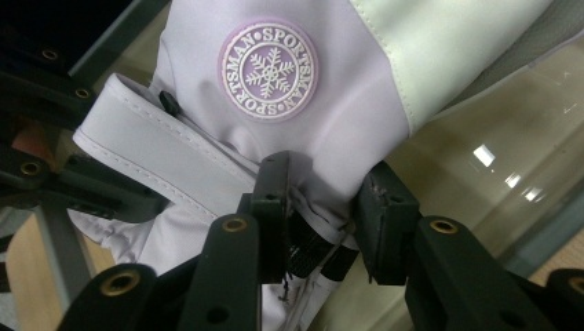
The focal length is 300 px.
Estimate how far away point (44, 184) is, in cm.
10.5
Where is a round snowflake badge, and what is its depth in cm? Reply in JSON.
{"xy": [267, 71], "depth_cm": 8.6}
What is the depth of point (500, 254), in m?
0.137
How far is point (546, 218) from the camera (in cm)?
13.5
